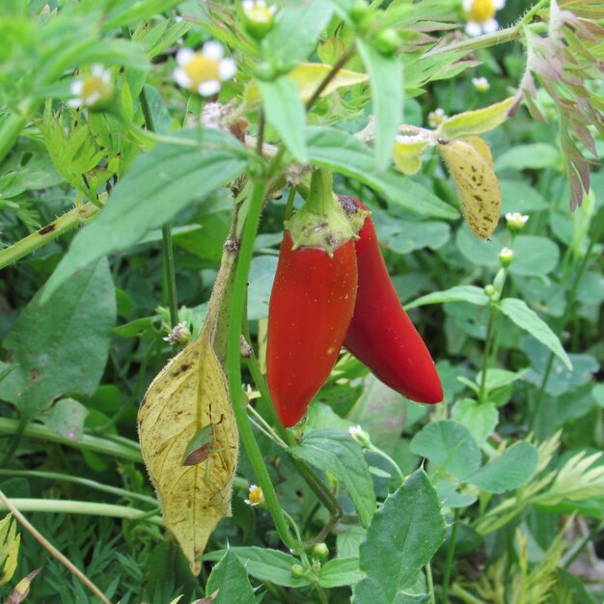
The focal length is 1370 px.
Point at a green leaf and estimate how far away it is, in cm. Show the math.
Pixel: (154, 196)
Edge pixels: (42, 294), (232, 136)
Size in the image = √((232 − 42)² + (294 − 136)²) = 247 px
True size ≈ 4.2 cm
Distance = focal length × true size / size in the image = 1370 × 4.2 / 247 = 23.3 cm
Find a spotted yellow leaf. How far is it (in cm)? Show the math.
Pixel: (193, 436)
Edge pixels: (193, 572), (228, 257)
Size in the image = √((228 − 193)² + (572 − 257)²) = 317 px
True size ≈ 6.8 cm
Distance = focal length × true size / size in the image = 1370 × 6.8 / 317 = 29.4 cm
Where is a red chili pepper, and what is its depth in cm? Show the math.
Pixel: (386, 325)
Edge pixels: (342, 196), (417, 400)
Size in the image = √((417 − 342)² + (400 − 196)²) = 217 px
True size ≈ 4.9 cm
Distance = focal length × true size / size in the image = 1370 × 4.9 / 217 = 30.9 cm
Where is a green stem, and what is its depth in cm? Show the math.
Pixel: (235, 365)
Edge pixels: (253, 179), (288, 547)
Size in the image = √((288 − 253)² + (547 − 179)²) = 370 px
True size ≈ 7.3 cm
Distance = focal length × true size / size in the image = 1370 × 7.3 / 370 = 27.0 cm
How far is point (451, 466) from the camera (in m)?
0.370
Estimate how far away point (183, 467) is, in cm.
29.7
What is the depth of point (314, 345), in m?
0.281
